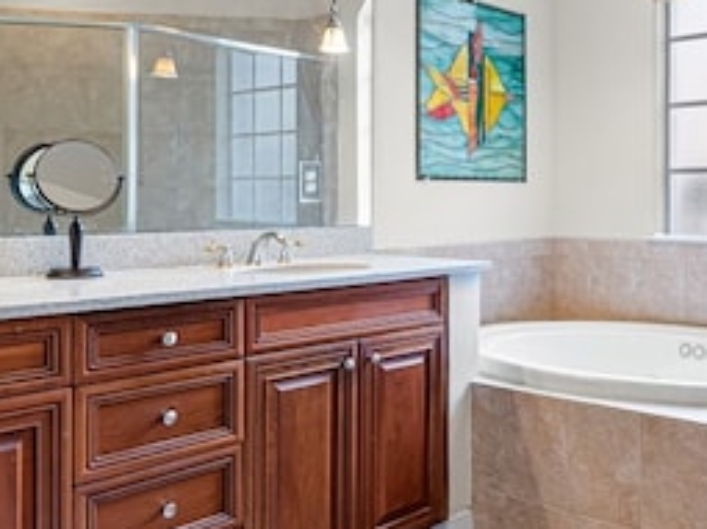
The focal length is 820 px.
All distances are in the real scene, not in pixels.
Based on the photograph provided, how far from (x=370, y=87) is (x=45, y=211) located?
3.69 ft

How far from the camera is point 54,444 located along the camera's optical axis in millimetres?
1872

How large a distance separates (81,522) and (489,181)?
202 cm

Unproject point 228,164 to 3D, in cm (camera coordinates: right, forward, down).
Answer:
(-36, 263, -31)

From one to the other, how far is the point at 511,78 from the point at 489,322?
1.05 m

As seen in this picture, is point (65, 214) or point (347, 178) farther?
point (347, 178)

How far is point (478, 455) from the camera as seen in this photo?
105 inches

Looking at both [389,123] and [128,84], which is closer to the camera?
[128,84]

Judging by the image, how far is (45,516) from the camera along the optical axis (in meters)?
1.88

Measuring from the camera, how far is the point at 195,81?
2.54 meters

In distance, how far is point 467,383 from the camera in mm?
2651

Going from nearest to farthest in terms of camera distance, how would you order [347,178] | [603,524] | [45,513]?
1. [45,513]
2. [603,524]
3. [347,178]

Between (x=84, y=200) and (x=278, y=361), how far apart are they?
0.68m

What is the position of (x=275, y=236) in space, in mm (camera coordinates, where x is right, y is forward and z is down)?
(-220, 2691, -98)

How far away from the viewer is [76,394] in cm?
189

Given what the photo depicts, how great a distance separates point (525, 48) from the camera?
3.52 meters

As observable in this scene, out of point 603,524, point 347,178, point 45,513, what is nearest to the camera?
point 45,513

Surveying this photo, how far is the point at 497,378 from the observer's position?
2.63 metres

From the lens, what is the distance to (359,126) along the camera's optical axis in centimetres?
292

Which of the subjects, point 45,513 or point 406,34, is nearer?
point 45,513

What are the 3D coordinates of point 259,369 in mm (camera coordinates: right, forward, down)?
(-205, 2159, 241)

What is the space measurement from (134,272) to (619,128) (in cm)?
211

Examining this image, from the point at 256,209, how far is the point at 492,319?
1.21 meters
